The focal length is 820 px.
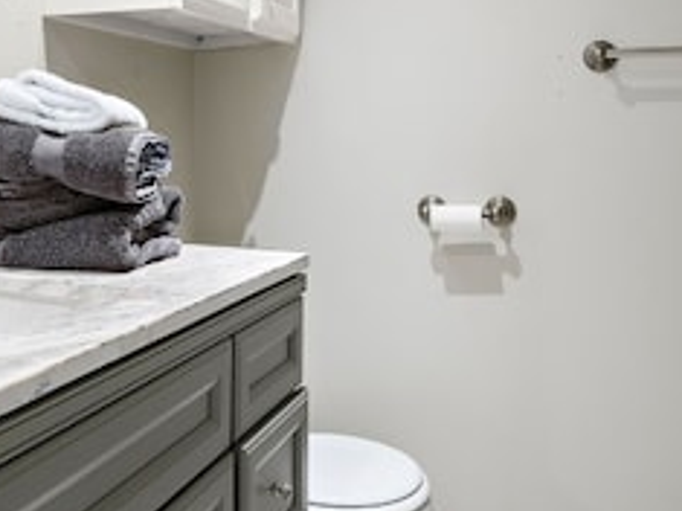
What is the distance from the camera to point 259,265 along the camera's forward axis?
1.32 metres

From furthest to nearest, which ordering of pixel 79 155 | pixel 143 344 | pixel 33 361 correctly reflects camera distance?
pixel 79 155 → pixel 143 344 → pixel 33 361

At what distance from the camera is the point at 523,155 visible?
78.5 inches

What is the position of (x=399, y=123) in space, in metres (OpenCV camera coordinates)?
(0.14, -0.34, 2.06)

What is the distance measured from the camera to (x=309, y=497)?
1.71 m

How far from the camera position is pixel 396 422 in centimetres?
217

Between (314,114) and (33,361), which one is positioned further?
(314,114)

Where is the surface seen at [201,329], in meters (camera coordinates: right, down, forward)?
(-0.19, 0.09, 1.07)

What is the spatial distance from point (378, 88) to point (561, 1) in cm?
48

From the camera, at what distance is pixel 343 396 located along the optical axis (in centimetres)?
220

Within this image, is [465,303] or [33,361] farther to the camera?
[465,303]

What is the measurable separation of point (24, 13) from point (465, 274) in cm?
119

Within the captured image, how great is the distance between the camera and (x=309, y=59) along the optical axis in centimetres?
211

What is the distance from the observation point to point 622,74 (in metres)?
1.91

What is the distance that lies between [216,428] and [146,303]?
0.21 meters

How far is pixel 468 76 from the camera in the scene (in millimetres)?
2001

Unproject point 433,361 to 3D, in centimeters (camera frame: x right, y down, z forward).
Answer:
(22, 25, 212)

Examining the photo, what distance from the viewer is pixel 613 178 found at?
1950mm

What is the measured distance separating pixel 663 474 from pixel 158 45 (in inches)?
60.7

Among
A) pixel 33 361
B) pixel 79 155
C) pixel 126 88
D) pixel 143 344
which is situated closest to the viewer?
pixel 33 361

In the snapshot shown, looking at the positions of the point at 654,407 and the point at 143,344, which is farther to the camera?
the point at 654,407

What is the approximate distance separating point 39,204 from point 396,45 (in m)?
1.09

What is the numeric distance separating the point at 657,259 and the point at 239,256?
40.1 inches
